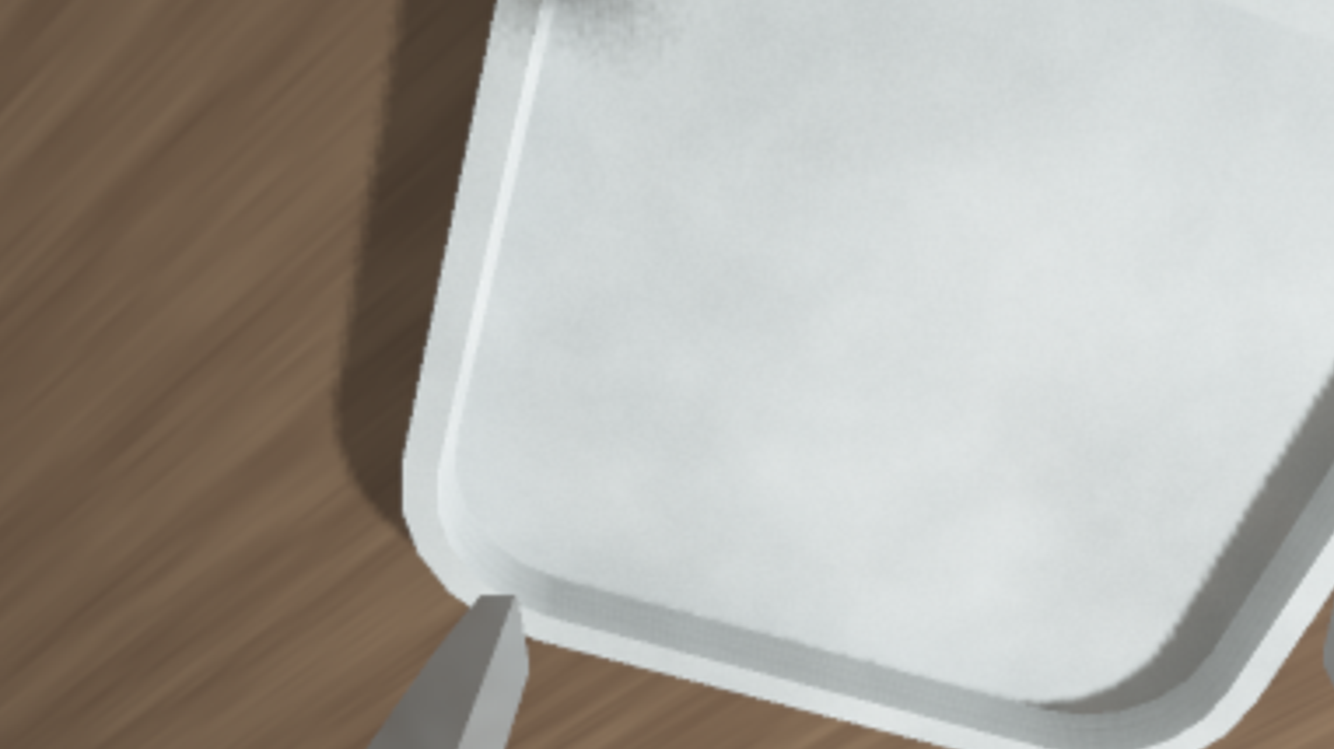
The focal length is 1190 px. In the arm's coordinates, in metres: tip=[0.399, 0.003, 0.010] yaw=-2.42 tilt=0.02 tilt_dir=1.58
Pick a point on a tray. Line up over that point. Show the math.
Tray: pixel (943, 281)
Going straight down, the gripper lands at: (893, 289)
Offset right in the picture ~ 0.008 m
Offset up in the picture ~ 0.001 m
Picture right, in the arm's axes = (cos(yaw), sin(yaw)) = (cos(-2.42), sin(-2.42)) = (-0.751, -0.661)
Picture up, in the arm's axes = (-sin(yaw), cos(yaw)) = (0.661, -0.751)
Move = offset right * picture right + offset up * picture up = 0.008 * (-0.751, -0.661) + 0.001 * (0.661, -0.751) = (-0.005, -0.006) m
Target = tip + move = (0.399, 0.003) + (-0.005, -0.006) = (0.394, -0.003) m
Length of the move = sqrt((-0.005)**2 + (-0.006)**2) = 0.008 m
Lined up to begin with (within 0.02 m)? 0.008 < 0.02, so yes
